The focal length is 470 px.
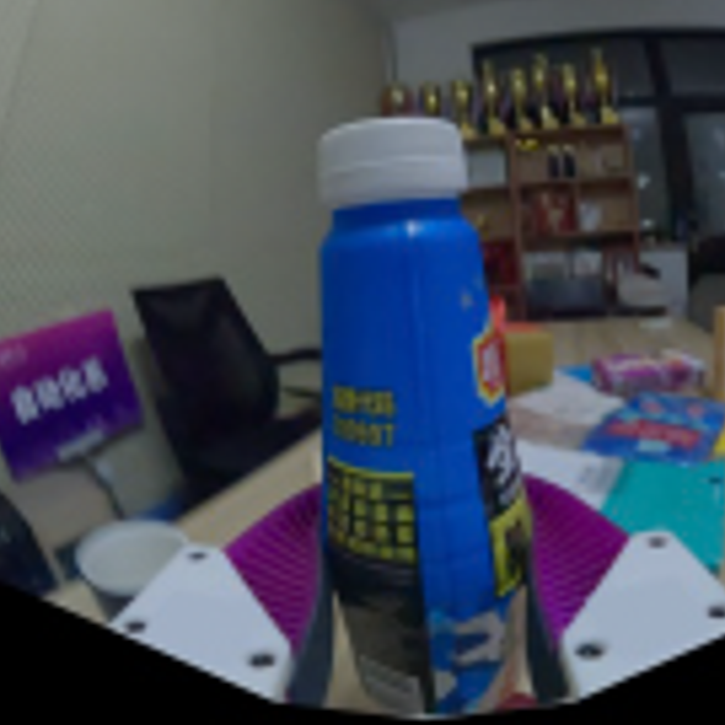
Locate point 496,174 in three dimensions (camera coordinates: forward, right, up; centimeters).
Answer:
(307.4, 94.8, 133.9)

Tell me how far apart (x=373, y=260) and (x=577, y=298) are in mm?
2496

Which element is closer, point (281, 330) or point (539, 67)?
point (281, 330)

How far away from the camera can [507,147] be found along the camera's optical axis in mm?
2960

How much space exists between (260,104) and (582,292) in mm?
1983

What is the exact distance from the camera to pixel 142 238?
1.633m

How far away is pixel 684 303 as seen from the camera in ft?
9.129

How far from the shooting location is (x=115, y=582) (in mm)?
223

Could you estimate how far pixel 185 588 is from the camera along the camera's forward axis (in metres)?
0.089

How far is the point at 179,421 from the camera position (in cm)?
137.1

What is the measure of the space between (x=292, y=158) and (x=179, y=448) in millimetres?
1740

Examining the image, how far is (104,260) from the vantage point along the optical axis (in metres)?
1.491

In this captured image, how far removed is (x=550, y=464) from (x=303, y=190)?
236.9 cm

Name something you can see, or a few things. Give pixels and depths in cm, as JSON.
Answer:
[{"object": "small white round dish", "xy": [131, 555], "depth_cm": 25.4}, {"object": "blue bottle", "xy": [416, 394], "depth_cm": 9.9}, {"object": "white screw cap", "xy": [394, 163], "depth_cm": 9.6}, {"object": "purple sign", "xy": [56, 378], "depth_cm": 131.2}, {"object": "dark office chair", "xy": [222, 378], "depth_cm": 161.5}, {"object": "shelf", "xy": [550, 153], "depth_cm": 284.1}]

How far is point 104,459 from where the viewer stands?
149.9 centimetres

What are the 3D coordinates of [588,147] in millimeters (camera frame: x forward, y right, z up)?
(2750, 1556, 1475)

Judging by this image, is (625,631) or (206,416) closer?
(625,631)
